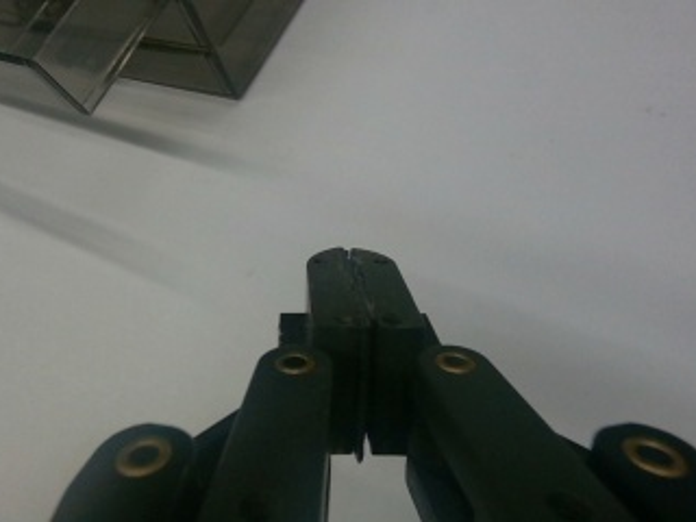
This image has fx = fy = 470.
**Say which is nearer to the lens: the spot at (70, 159) or the spot at (190, 281).**
spot at (190, 281)

**Say which is nearer to the lens: the spot at (314, 418) or the spot at (203, 251).**
spot at (314, 418)

**Say which is nearer to the lens: the spot at (307, 370) or the spot at (466, 48).**
spot at (307, 370)

**Checking: how far is the spot at (307, 370) from the spot at (70, 159)? In meters, please. Just the number.**
0.281

**Depth estimate for the spot at (286, 414), please. In meters, please. Just the number.**
0.061

